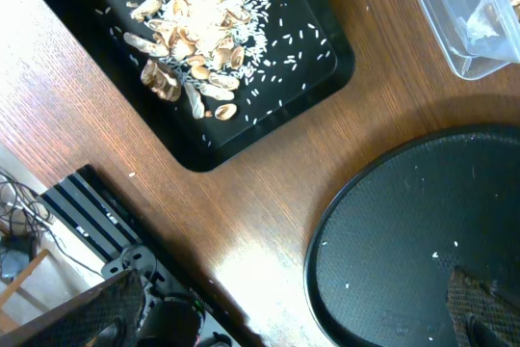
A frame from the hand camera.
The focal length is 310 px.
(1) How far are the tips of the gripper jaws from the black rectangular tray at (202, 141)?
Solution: ~262 mm
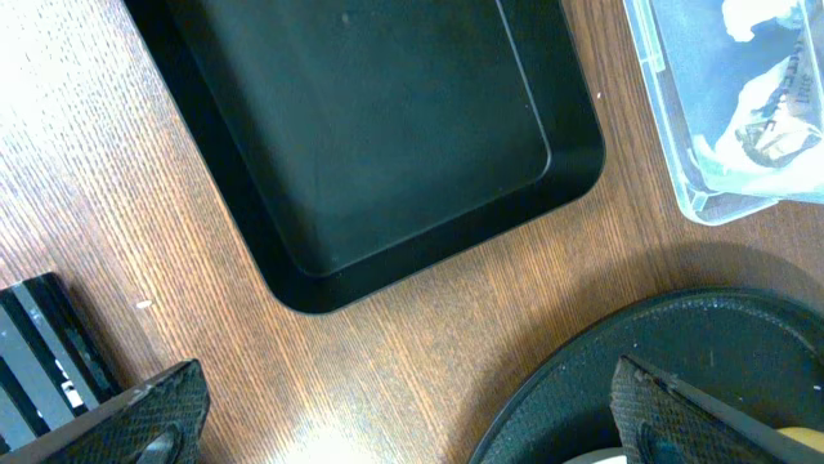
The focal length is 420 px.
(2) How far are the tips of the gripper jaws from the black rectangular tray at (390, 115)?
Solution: ~175 mm
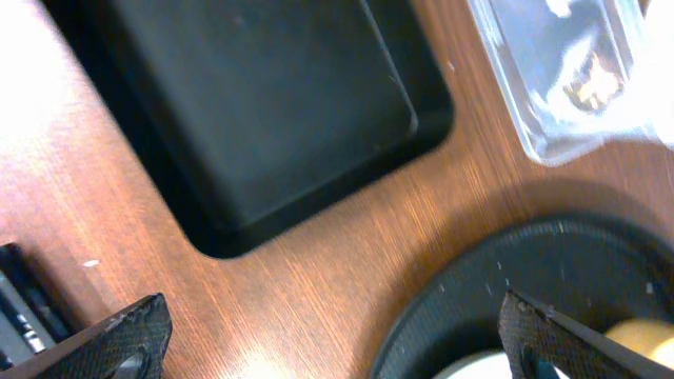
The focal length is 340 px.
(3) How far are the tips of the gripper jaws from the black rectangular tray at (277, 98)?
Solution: ~180 mm
